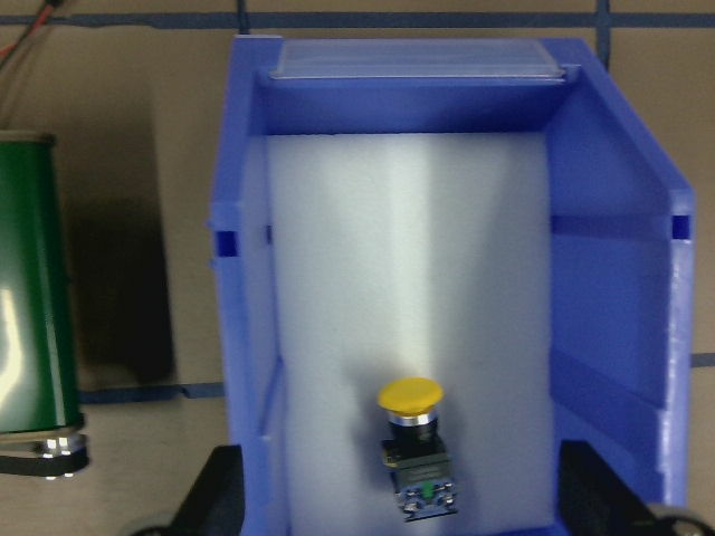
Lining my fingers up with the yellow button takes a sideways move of 0.6 in to the right.
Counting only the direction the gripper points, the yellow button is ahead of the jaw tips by 5.6 in.
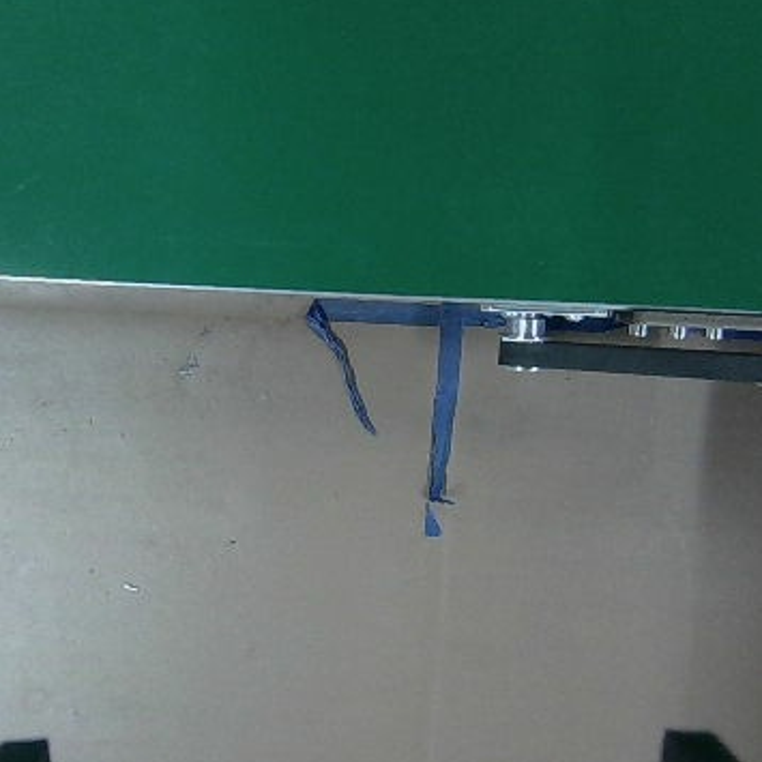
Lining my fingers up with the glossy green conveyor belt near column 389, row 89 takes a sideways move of 1.1 in to the right.
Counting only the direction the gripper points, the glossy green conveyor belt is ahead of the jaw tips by 9.0 in.
